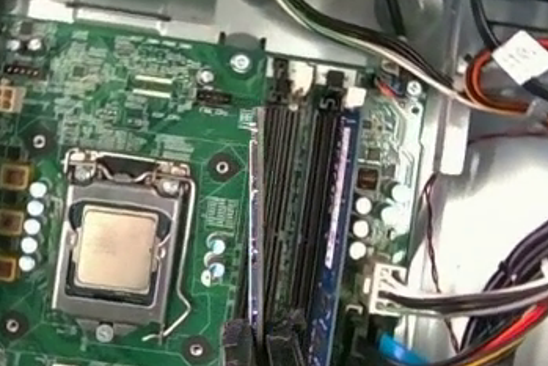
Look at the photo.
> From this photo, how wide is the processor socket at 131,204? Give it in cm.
Approx. 4.9 centimetres
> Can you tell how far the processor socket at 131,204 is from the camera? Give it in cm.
Approx. 24.9 centimetres
